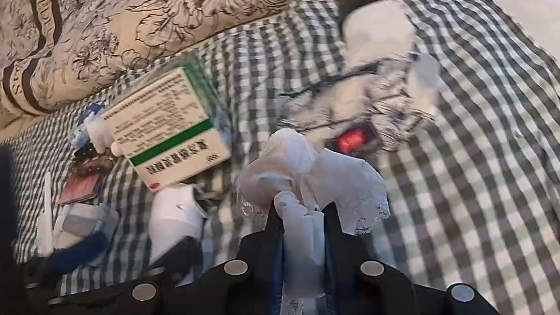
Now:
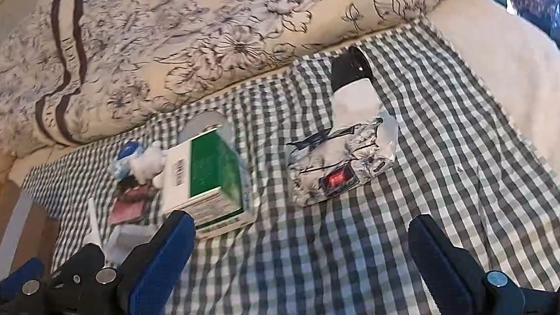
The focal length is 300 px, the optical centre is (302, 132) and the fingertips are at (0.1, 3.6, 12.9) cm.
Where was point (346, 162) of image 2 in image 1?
[366, 117]
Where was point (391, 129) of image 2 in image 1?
[428, 71]
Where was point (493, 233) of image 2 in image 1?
out of view
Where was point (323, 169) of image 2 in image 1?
[332, 126]
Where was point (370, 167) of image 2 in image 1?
[401, 126]
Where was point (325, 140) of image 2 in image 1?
[334, 82]
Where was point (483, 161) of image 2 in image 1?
[544, 125]
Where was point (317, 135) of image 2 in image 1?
[321, 82]
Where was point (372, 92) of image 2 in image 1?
[402, 20]
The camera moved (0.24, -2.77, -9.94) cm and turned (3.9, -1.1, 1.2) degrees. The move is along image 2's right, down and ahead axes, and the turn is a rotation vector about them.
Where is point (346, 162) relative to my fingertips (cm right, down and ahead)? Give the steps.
Match in image 1: (366, 117)
Lens distortion: small
Corrected for the turn = (366, 117) rotated by (-3.9, 1.1, -1.2) degrees = (372, 136)
Disparity in x = 372 − 346 = 26 px
Pixels from centre = 372 − 302 = 70 px
Depth = (focal length × move right − pixels from centre × move ahead) / disparity = (300 × 0.24 − 70 × (-9.94)) / 26 = (72 − (-695.8)) / 26 = 767.8 / 26 = 29.5 cm
Right of the camera = (x − centre x) × depth / focal length = (346 − 302) × 29.5 / 300 = 4.3 cm
Down from the camera = (y − centre y) × depth / focal length = (162 − 132) × 29.5 / 300 = 3.0 cm
From the fingertips = (right, down, depth) − fingertips = (4.3, 3.0, 29.5) − (0.1, 3.6, 12.9) = (4.2, -0.6, 16.6) cm
Between the fingers? no
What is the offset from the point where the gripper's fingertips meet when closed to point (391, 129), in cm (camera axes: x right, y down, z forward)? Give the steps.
Match in image 1: (428, 71)
Lens distortion: too large to triangulate
Depth by eye ≈ 29.6 cm
Right of the camera ≈ 9.1 cm
Down from the camera ≈ -0.3 cm
From the fingertips = (right, down, depth) − fingertips = (9.1, -0.3, 29.6) − (0.1, 3.6, 12.9) = (9.0, -3.9, 16.7) cm
Between the fingers? no
